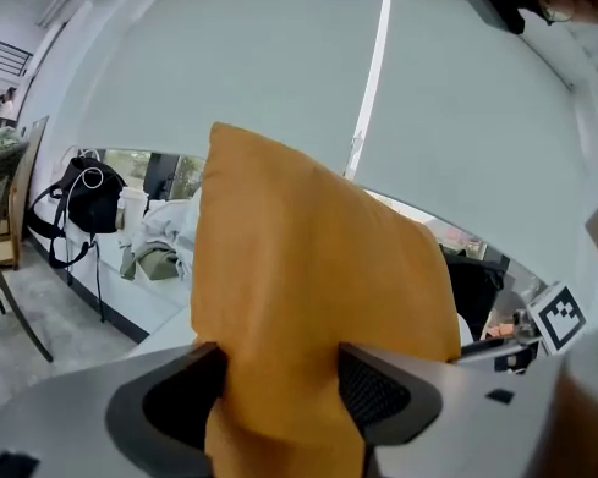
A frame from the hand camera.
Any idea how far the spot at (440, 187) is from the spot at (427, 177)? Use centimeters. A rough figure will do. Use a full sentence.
The distance of the spot at (440, 187) from the spot at (427, 177) is about 6 cm.
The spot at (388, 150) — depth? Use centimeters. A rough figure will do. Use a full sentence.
The depth at the spot at (388, 150) is 58 cm.
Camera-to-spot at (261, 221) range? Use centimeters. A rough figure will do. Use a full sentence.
Judging by eye, the spot at (261, 221) is 9 cm from the camera.
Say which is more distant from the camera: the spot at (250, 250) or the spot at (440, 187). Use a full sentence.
Comparing how far the spot at (250, 250) and the spot at (440, 187) are from the camera, the farther is the spot at (440, 187).
